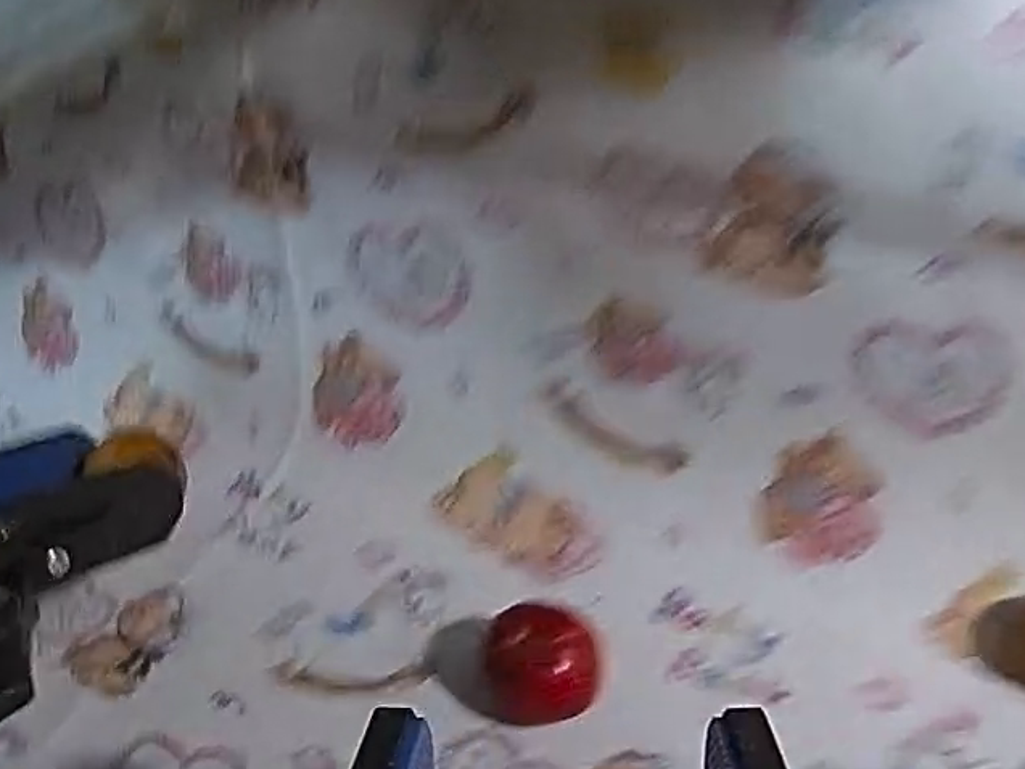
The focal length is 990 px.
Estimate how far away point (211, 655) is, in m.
0.232
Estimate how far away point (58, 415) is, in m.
0.314
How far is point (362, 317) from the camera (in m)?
0.264
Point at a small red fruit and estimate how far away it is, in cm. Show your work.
Location: (546, 662)
Endpoints: (542, 604), (542, 723)
Apparent size = 723 - 604 = 119 px
Physical size ≈ 2.5 cm
Distance = focal length * physical size / apparent size = 990 * 2.5 / 119 = 20.8 cm
